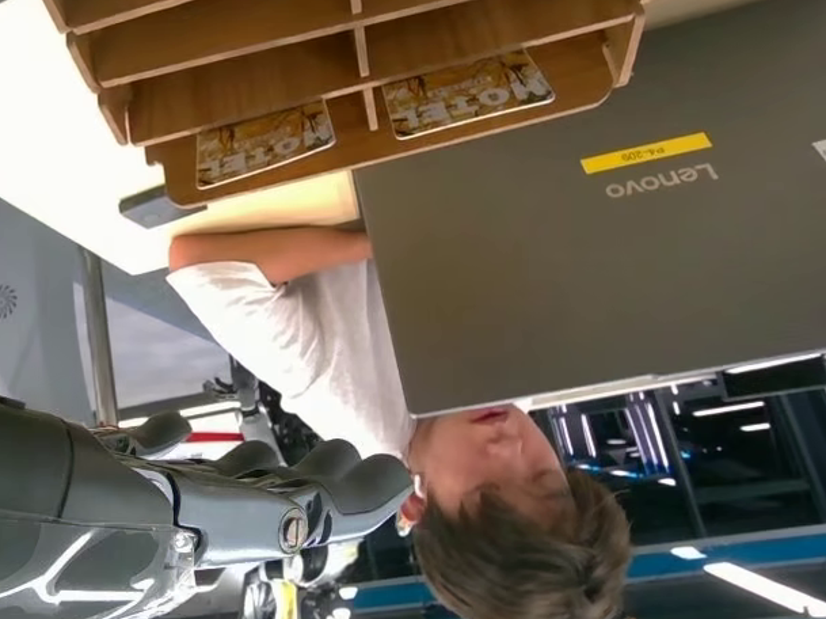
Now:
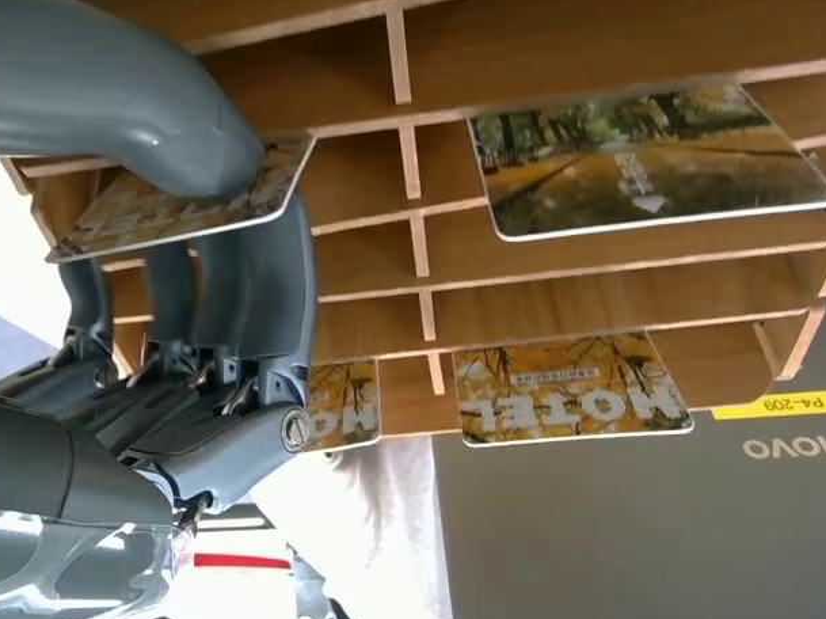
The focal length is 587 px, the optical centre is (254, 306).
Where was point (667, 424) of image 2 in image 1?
[537, 99]
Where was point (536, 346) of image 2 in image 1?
[445, 71]
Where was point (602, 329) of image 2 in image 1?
[492, 49]
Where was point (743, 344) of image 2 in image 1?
[595, 62]
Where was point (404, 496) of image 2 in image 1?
[343, 313]
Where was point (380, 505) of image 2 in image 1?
[323, 322]
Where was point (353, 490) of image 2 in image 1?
[299, 312]
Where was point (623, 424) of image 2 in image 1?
[507, 104]
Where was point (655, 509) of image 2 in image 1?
[542, 245]
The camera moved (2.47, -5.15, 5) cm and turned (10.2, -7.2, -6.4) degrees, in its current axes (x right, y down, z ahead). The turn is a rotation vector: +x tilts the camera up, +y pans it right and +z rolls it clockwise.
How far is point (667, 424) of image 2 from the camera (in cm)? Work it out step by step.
Match in image 1: (537, 99)
Lens distortion: small
Without the rotation = (537, 99) rotated by (-10.2, 7.2, 6.4) degrees = (636, 237)
Shift in y = 237 - 424 = -187 px
Pixels from centre = 237 - 306 = -69 px
Depth = (focal length * move down - pixels from centre * move ahead) / shift = (587 * (-5.15) - (-69) * 5) / (-187) = (-3023.05 - (-345)) / (-187) = -2678.05 / (-187) = 14.3 cm
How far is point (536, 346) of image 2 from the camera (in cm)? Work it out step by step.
Match in image 1: (445, 71)
Lens distortion: small
Without the rotation = (445, 71) rotated by (-10.2, 7.2, 6.4) degrees = (538, 203)
Shift in y = 203 - 346 = -143 px
Pixels from centre = 203 - 306 = -103 px
Depth = (focal length * move down - pixels from centre * move ahead) / shift = (587 * (-5.15) - (-103) * 5) / (-143) = (-3023.05 - (-515)) / (-143) = -2508.05 / (-143) = 17.5 cm
